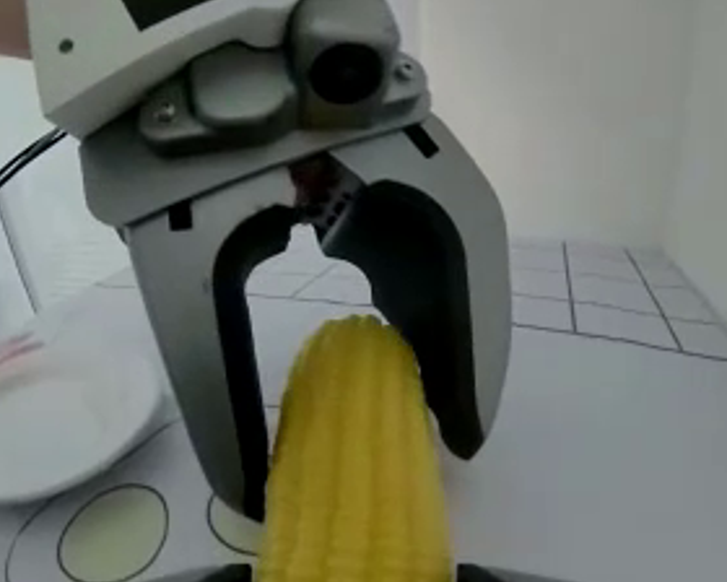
Is the spot at pixel (528, 528) further away from the camera than the spot at pixel (336, 513)? Answer: Yes
How long would a straight line from the plate @ (50, 430) to the spot at pixel (468, 450) be? Answer: 202 millimeters
Estimate the camera's range to the spot at pixel (354, 513). Answer: 79 millimeters
